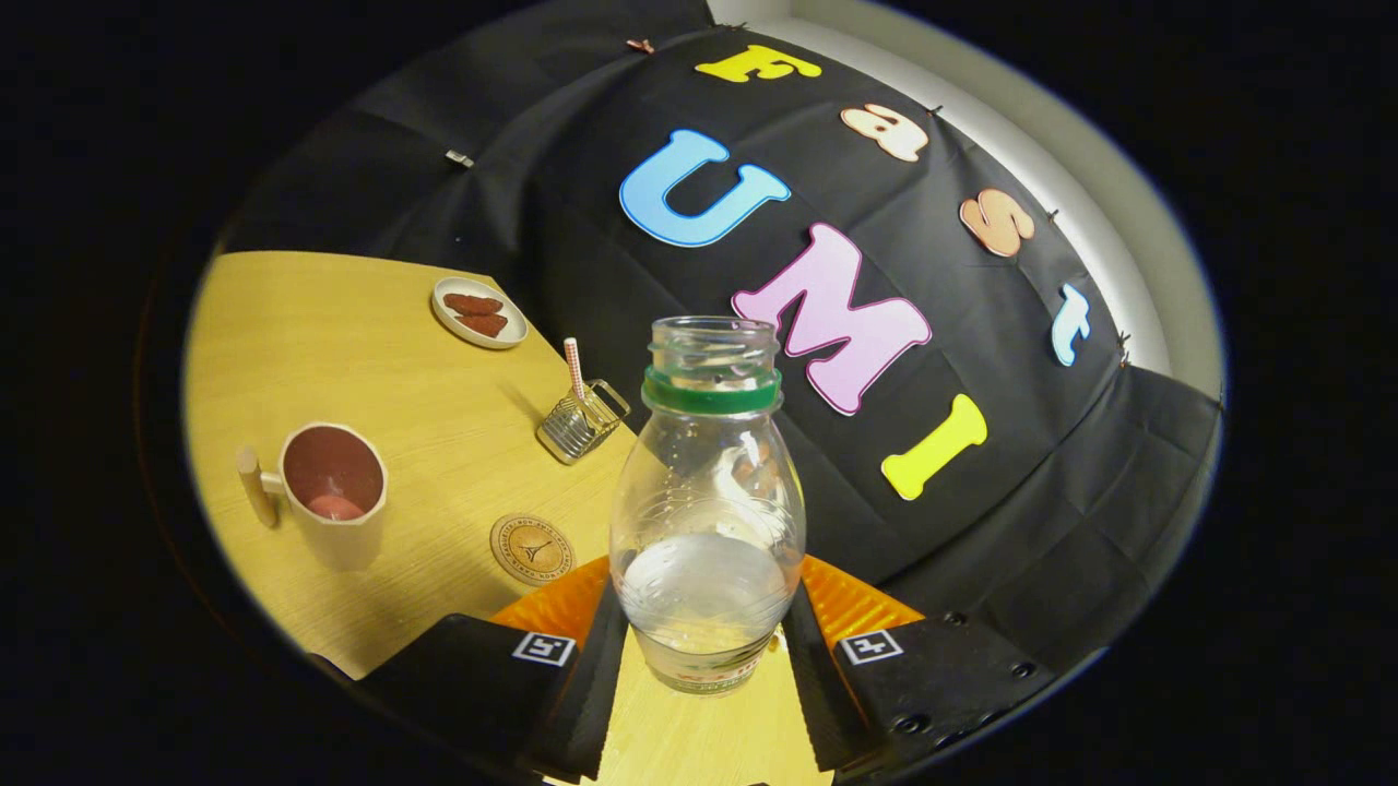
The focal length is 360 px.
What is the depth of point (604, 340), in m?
0.695
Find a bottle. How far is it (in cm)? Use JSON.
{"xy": [707, 513], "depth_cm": 8.9}
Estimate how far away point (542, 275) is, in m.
0.683
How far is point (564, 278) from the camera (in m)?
0.678
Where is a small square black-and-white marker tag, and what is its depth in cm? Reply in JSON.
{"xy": [544, 647], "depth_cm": 6.4}
